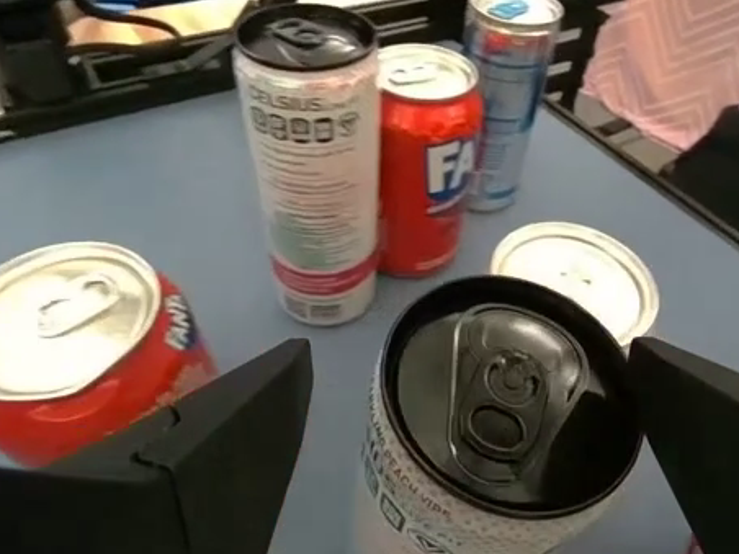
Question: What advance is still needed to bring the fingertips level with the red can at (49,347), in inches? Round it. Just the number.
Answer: 1

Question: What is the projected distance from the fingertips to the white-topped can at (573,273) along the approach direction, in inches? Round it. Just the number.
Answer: 3

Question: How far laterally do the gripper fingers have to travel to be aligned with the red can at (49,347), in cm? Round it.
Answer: left 11

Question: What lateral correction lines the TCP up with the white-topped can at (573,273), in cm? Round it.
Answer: right 4

